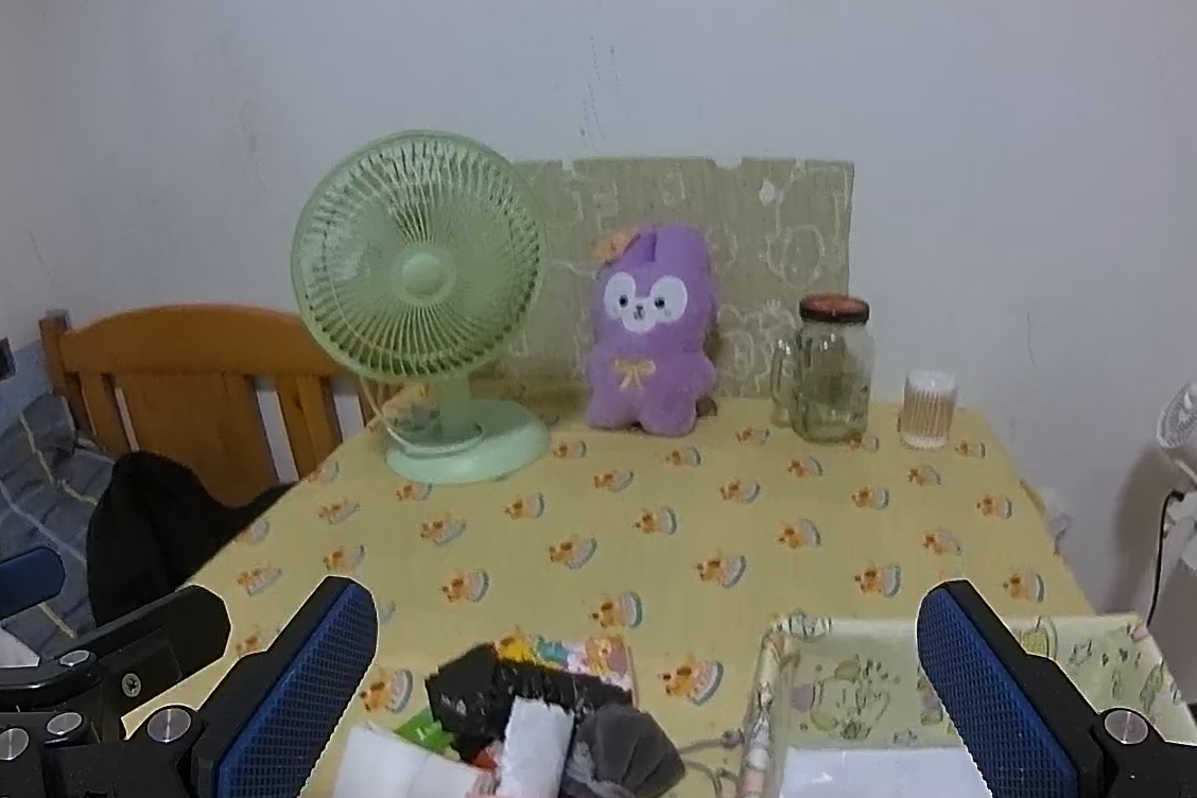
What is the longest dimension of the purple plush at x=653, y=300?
0.225 m
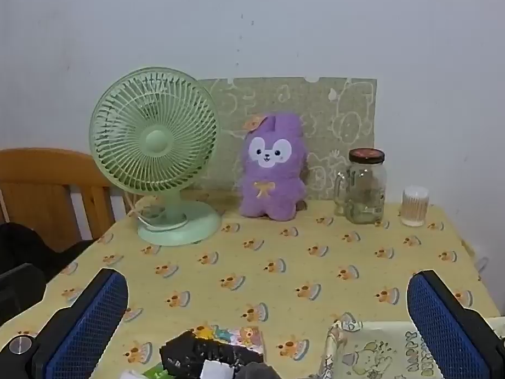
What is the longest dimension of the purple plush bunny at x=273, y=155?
0.222 m
